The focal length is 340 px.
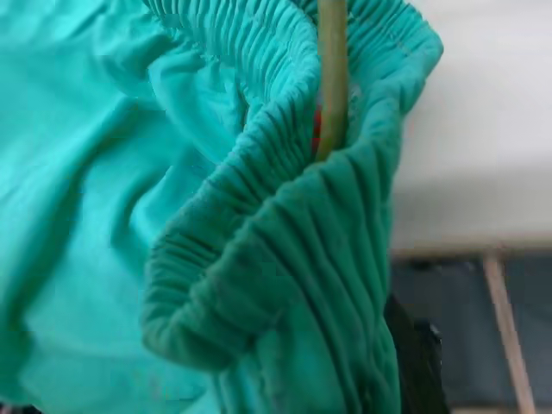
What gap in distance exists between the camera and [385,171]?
2.61 inches

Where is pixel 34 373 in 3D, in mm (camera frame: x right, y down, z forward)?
(-80, 56, 113)

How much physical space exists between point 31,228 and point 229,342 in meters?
0.09

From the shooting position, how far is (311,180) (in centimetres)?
6.2

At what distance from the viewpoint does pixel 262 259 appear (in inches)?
2.46

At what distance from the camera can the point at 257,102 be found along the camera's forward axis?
0.333 feet

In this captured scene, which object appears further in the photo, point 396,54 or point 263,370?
point 396,54

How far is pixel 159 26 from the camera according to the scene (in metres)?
0.12

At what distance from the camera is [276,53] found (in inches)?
3.72

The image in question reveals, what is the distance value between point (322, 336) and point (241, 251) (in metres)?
0.02

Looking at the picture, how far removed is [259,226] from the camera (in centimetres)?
6.1

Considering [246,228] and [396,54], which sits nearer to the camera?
[246,228]

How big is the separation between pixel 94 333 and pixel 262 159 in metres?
0.08

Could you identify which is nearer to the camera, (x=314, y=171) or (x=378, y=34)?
(x=314, y=171)

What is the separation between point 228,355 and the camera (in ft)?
0.20

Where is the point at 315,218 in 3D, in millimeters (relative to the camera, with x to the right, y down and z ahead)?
(8, 2, 62)

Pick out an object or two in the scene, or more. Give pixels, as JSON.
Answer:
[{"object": "elastic band", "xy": [284, 215]}]

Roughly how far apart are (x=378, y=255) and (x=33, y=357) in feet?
0.39
